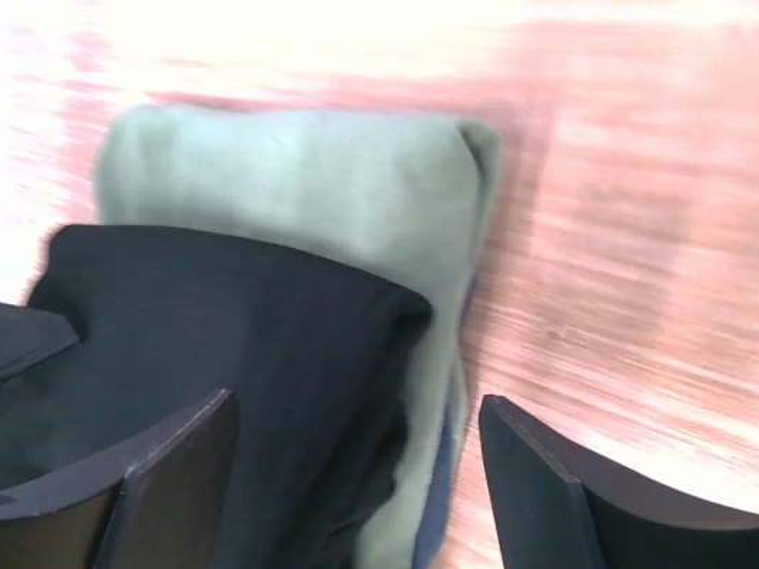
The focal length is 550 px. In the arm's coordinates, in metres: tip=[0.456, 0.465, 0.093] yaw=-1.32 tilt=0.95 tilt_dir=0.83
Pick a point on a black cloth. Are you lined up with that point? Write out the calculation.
Black cloth: pixel (180, 313)
Going straight down, the gripper lands at: (428, 381)
Offset right in the picture ≈ -0.080 m
Offset up in the picture ≈ 0.021 m
Picture right, in the arm's axes = (cos(yaw), sin(yaw)) = (cos(-1.32), sin(-1.32)) = (0.248, -0.969)
Picture up, in the arm's axes = (-sin(yaw), cos(yaw)) = (0.969, 0.248)
Move = offset right · picture right + offset up · picture up = -0.080 · (0.248, -0.969) + 0.021 · (0.969, 0.248) = (0.001, 0.083) m
Goal = tip + move = (0.456, 0.465) + (0.001, 0.083) = (0.457, 0.548) m
Length of the move = √(0.001² + 0.083²) = 0.083 m
Lined up (within 0.02 m)? 0.083 ≥ 0.02, so no
